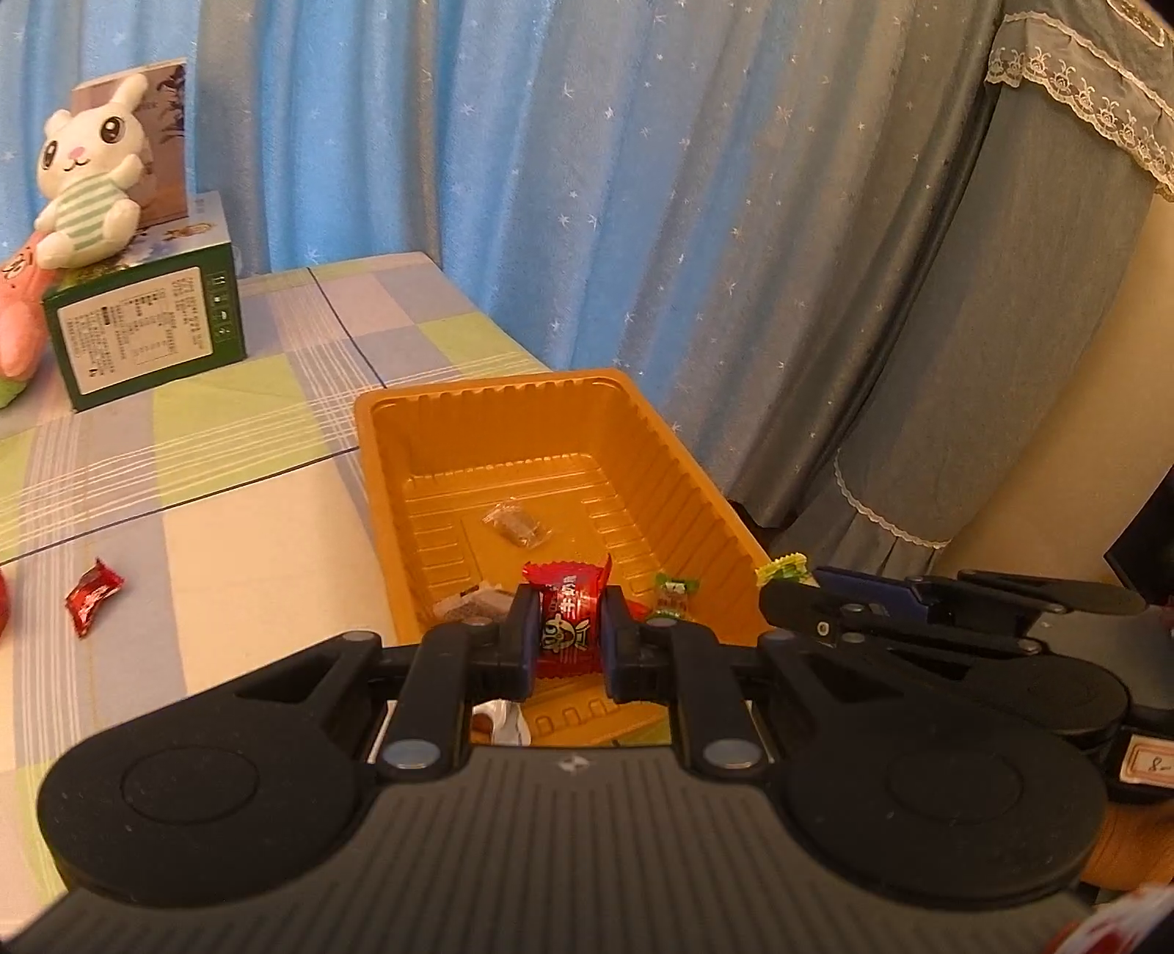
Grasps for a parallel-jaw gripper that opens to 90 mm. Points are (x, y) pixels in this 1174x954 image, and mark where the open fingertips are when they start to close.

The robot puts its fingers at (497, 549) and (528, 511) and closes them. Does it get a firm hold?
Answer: Yes

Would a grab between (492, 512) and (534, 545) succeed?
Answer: No

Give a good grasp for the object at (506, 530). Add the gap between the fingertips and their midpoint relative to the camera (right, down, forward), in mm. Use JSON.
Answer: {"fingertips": [[495, 558], [533, 505]], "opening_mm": 59, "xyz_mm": [-40, 47, 382]}

